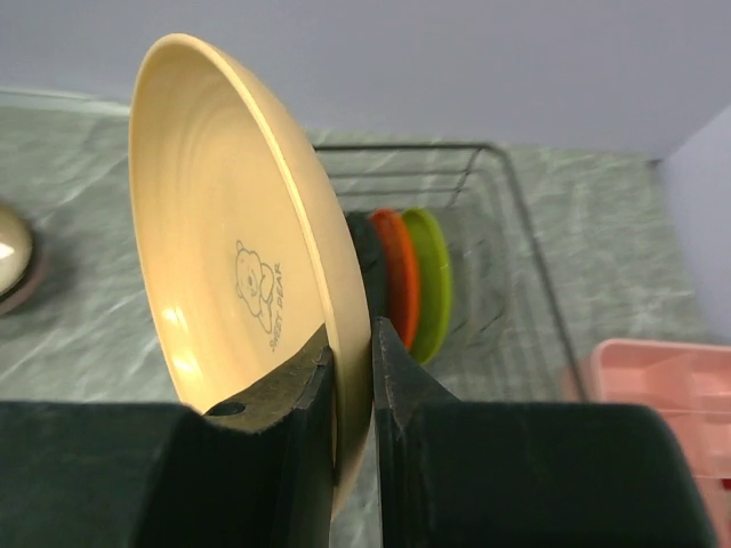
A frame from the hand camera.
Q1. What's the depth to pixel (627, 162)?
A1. 65.6 cm

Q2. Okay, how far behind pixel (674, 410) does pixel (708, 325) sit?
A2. 10.7 cm

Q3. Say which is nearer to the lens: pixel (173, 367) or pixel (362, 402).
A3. pixel (362, 402)

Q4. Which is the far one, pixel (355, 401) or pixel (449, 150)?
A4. pixel (449, 150)

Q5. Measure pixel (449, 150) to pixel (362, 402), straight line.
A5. 53.6 cm

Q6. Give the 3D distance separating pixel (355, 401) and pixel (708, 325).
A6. 62.4 cm

